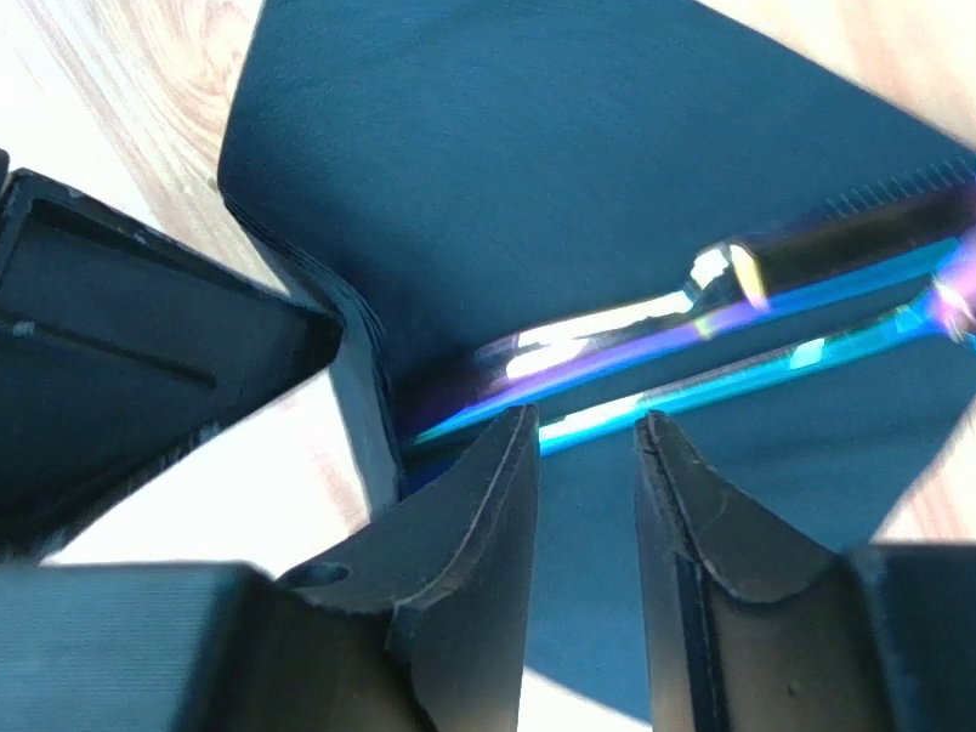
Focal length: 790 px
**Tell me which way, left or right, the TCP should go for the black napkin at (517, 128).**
Left

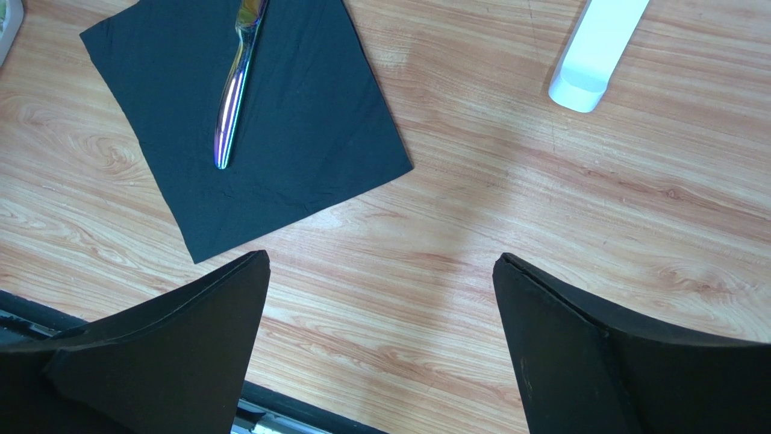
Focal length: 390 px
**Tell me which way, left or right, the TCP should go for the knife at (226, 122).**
Left

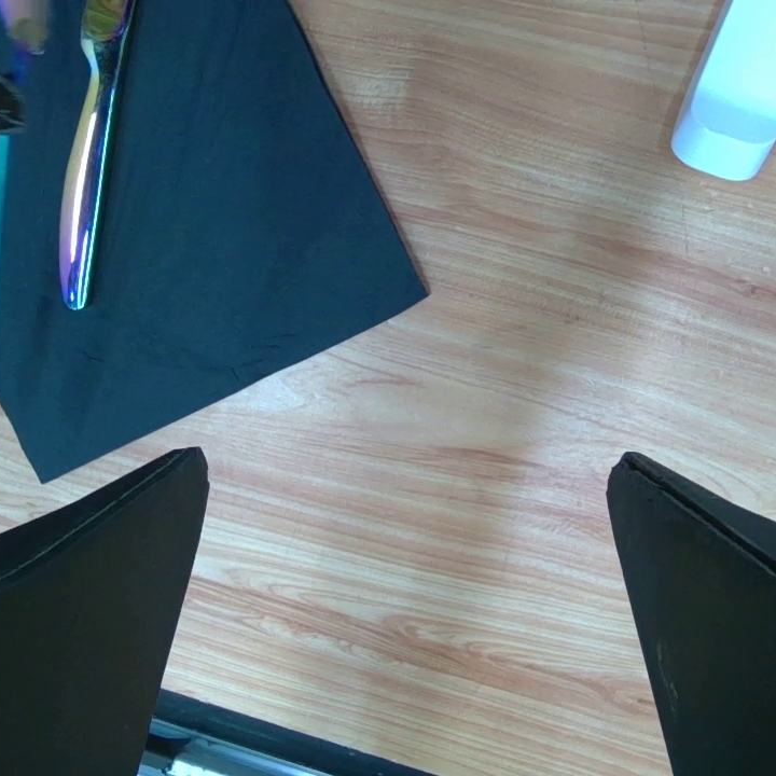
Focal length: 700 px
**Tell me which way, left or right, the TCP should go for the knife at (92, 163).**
Left

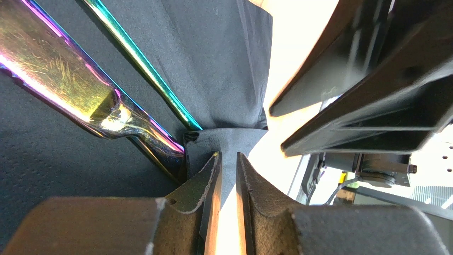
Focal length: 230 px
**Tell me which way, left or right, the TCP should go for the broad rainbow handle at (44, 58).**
Left

